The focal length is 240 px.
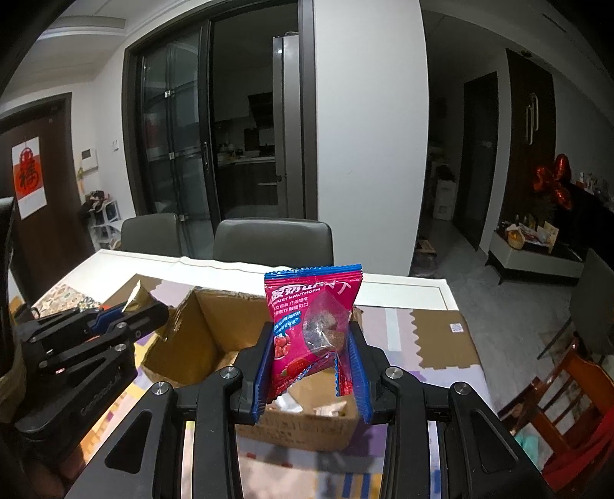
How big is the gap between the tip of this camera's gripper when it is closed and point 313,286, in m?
0.03

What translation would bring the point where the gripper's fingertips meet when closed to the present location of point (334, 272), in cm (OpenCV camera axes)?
(1.2, -3.2, 0.1)

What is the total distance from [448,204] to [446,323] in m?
3.13

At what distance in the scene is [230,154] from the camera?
10.924ft

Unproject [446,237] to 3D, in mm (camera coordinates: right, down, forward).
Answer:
(1654, -324, 2538)

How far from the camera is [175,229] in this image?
2.663ft

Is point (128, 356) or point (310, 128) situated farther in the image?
point (310, 128)

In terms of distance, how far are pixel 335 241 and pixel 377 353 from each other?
52.87 inches

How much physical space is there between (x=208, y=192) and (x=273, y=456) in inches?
63.32

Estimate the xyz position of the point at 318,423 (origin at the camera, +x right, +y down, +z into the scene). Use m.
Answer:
(0.007, 0.135, 0.169)

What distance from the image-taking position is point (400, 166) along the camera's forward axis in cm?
111.7

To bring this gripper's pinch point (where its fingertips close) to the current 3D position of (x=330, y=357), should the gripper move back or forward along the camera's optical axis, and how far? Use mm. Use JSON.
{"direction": "back", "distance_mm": 28}

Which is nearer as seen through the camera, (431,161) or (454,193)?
(454,193)

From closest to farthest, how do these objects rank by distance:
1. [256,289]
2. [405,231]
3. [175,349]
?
[175,349], [256,289], [405,231]

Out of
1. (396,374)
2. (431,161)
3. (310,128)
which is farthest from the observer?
(431,161)

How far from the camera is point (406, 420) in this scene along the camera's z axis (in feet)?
0.17

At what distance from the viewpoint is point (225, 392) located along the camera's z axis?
0.06 metres

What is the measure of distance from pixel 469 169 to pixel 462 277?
160.1 centimetres

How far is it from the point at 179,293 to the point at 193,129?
1.34 metres

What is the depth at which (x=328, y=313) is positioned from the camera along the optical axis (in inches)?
4.44

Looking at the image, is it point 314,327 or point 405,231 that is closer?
point 314,327

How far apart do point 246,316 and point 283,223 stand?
1.320 feet

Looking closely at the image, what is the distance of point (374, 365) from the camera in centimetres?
8.0

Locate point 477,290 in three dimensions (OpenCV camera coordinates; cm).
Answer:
(141.6, 22.4, 164.1)

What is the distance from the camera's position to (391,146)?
3.521ft

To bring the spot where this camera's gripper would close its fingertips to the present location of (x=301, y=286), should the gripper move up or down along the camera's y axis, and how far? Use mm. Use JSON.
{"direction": "up", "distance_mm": 25}

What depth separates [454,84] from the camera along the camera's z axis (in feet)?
7.07
